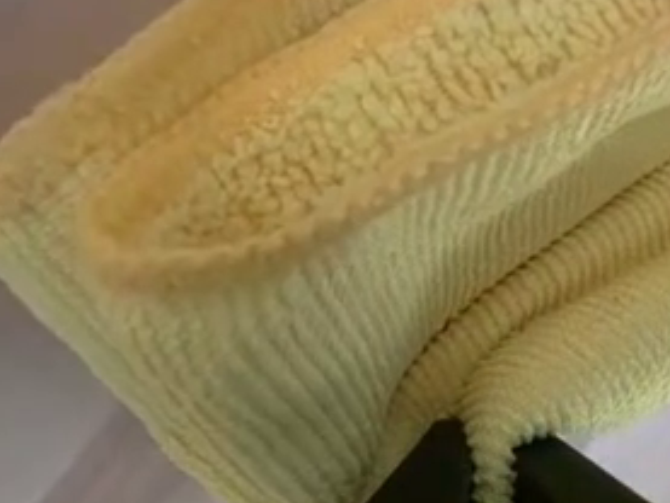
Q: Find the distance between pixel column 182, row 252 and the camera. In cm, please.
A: 8.3 cm
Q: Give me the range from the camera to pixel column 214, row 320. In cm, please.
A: 8.6 cm
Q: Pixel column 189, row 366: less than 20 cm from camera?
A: yep
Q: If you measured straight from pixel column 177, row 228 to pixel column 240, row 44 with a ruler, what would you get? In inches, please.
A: 0.8 in
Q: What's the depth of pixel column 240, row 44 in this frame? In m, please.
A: 0.087 m
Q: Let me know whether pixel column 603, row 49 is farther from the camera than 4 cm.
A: yep
